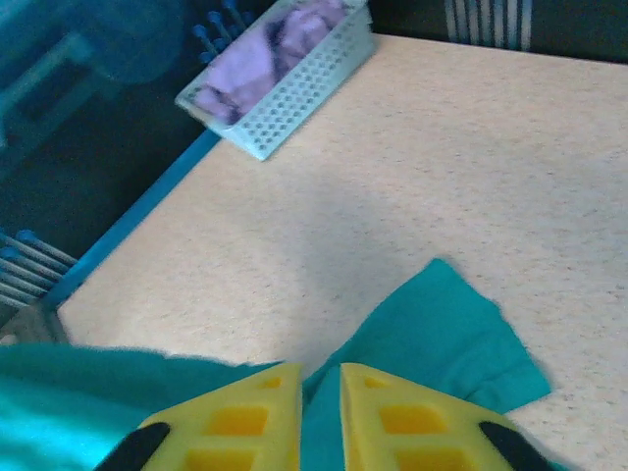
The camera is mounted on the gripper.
> Estimate depth: the teal fabric near (60, 421).
1: 9 centimetres
2: 14 centimetres
3: 4 centimetres
4: 6 centimetres
2
> does the tool need to go right to center on the teal fabric near (60, 421)
1: Yes
2: No
2
